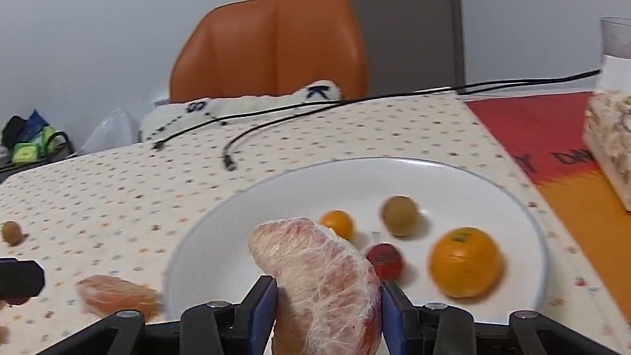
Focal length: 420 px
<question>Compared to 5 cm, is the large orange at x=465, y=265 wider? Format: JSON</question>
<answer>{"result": false}</answer>
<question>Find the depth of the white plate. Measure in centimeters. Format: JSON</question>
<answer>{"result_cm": 24.5}</answer>
